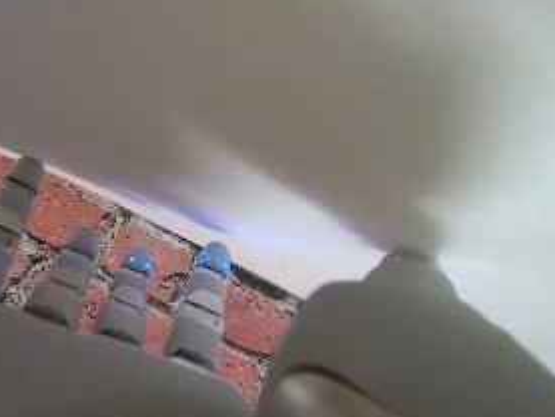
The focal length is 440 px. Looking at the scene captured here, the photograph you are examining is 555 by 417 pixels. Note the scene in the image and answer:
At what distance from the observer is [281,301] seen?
537mm

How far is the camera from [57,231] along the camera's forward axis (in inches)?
14.80

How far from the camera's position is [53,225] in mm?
374

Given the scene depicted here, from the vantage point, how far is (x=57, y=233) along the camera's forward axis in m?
0.376

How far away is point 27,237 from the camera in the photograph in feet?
1.175

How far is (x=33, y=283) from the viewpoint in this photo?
1.182 ft

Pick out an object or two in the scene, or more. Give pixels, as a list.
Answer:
- foam (167, 37)
